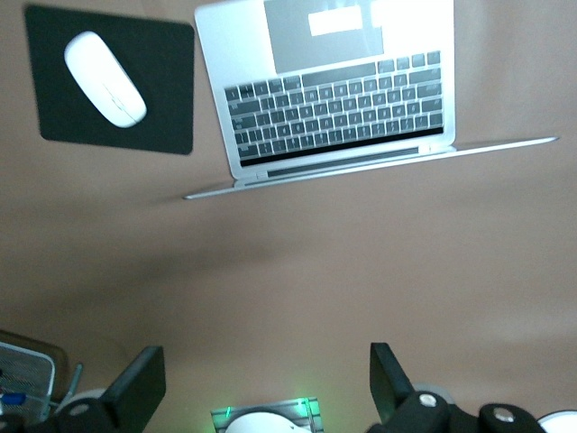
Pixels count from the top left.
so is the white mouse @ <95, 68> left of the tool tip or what Yes
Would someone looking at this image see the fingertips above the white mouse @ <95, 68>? No.
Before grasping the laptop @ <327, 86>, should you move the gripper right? Yes
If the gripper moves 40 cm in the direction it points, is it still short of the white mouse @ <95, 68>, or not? No
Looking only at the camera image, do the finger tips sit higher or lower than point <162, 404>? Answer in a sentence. The finger tips are higher in the camera image.
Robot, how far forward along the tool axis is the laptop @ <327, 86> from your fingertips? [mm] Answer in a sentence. In the gripper's forward direction, the gap from the tips to the laptop @ <327, 86> measures 297 mm.
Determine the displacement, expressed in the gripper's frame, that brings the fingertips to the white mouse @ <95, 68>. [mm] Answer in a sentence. Measured from the fingertips in the end effector's frame, the white mouse @ <95, 68> lies 229 mm left, 224 mm up and 278 mm forward.
